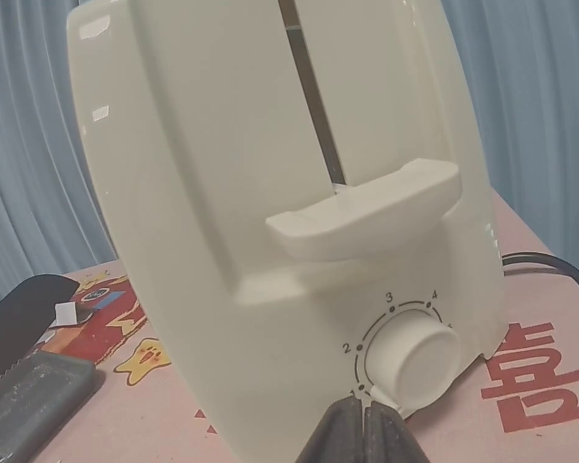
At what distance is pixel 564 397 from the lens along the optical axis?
83mm

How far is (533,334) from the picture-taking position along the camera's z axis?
0.385 ft

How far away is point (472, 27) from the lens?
0.663 metres

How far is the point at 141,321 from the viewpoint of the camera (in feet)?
1.006

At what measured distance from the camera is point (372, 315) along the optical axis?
0.087m

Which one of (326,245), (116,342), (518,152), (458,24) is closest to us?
(326,245)

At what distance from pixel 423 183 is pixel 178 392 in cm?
18.6

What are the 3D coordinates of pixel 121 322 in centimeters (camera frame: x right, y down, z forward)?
(-18.1, 9.3, 32.2)

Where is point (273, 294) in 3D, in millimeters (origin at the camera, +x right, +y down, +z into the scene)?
(-4, 16, 81)

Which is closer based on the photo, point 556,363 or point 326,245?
point 326,245

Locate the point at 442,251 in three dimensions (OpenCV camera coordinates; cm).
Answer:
(4.8, 0.6, 9.3)

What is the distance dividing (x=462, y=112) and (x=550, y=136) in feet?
3.045

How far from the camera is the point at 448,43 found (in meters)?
0.087

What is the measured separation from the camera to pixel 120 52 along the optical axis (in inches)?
2.53

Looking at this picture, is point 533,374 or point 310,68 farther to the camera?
point 533,374

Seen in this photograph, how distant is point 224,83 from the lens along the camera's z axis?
2.81 inches

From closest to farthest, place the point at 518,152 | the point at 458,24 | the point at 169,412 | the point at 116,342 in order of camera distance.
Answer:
the point at 169,412
the point at 116,342
the point at 458,24
the point at 518,152

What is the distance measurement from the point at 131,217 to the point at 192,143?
0.85 inches

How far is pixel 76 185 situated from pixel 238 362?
1597 millimetres

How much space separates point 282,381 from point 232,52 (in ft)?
0.279

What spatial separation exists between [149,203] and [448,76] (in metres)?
0.093

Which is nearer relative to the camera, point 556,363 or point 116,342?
point 556,363

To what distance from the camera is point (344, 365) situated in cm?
8.7
